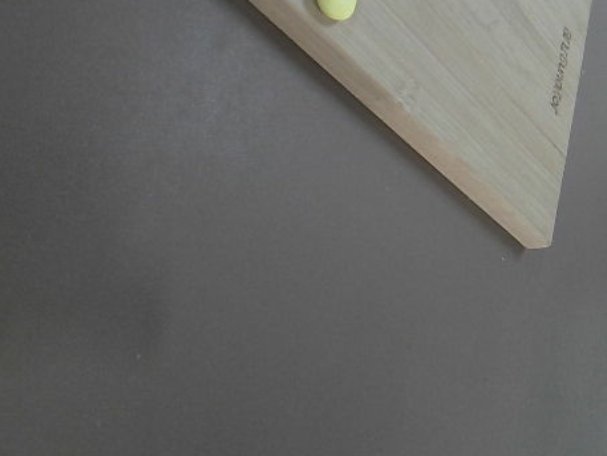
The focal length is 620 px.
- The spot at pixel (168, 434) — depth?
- 0.217 m.
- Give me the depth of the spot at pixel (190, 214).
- 0.231 m.
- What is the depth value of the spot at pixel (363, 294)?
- 0.286 m.
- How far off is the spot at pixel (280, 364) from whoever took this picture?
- 0.251 m.
